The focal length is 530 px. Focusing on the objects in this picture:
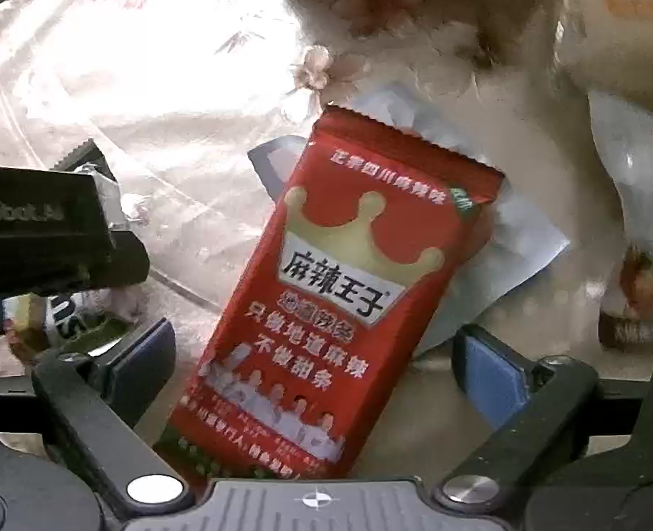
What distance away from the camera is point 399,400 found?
153 millimetres

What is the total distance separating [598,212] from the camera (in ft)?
0.521

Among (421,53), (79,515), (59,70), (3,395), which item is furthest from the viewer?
(59,70)

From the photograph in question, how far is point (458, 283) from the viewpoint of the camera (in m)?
0.159

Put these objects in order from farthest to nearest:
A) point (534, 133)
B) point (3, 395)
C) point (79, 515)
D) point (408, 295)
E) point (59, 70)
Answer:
point (59, 70) → point (534, 133) → point (408, 295) → point (3, 395) → point (79, 515)

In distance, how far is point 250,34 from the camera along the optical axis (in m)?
0.215

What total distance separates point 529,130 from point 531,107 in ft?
0.033

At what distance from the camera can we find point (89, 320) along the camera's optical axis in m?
0.161

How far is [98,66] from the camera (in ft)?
0.754

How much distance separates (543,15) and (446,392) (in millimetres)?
131

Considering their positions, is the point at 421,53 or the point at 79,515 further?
the point at 421,53

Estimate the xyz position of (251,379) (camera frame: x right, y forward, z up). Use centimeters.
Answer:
(-2.1, 14.9, -3.3)

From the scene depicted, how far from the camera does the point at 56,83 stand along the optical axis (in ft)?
0.767

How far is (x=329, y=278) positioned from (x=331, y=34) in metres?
0.114

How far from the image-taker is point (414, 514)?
5.7 centimetres

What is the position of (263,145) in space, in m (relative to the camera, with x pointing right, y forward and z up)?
(-0.023, 0.193, 0.044)

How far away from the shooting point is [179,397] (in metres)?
0.168

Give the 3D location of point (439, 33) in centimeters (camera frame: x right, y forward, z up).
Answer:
(4.5, 19.5, 9.1)

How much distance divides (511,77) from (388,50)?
0.050 metres

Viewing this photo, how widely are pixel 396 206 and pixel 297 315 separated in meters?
0.040

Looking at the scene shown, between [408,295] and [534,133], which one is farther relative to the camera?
[534,133]

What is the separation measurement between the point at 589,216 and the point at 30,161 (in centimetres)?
23.4

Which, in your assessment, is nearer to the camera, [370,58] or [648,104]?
[648,104]
